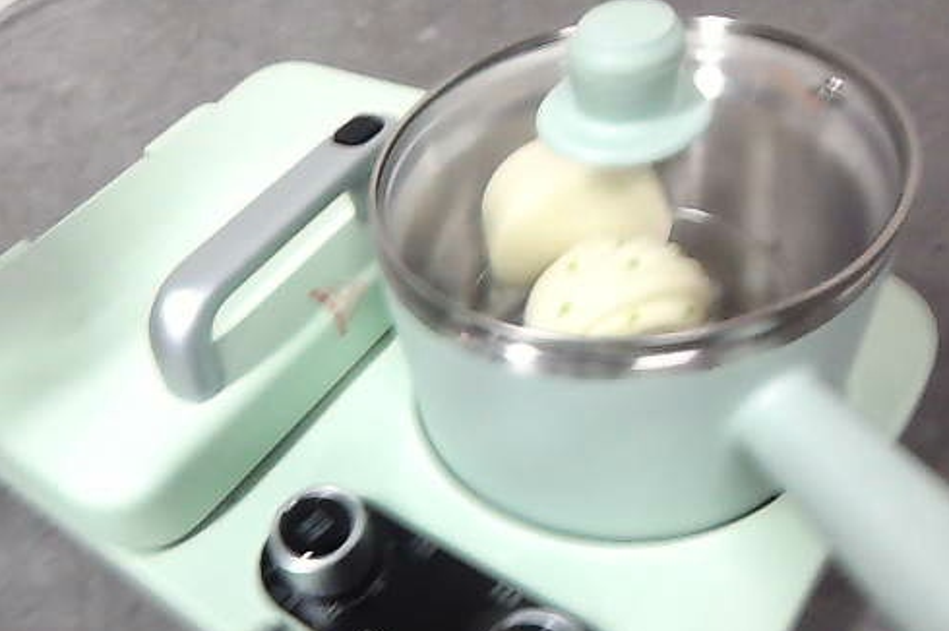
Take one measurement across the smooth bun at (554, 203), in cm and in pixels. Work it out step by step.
True span ≈ 5.9 cm
Opposite edges: (482, 229), (650, 170)
Span in the image = √((650 − 482)² + (229 − 170)²) = 178 px
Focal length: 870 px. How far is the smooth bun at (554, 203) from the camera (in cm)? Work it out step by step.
Depth = focal length × true span ÷ span in the image = 870 × 5.9 ÷ 178 = 28.8 cm
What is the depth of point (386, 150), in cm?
29.2
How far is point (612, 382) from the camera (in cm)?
23.0
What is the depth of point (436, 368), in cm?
26.8
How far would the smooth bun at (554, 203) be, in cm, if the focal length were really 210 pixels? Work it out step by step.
Depth = focal length × true span ÷ span in the image = 210 × 5.9 ÷ 178 = 7.0 cm
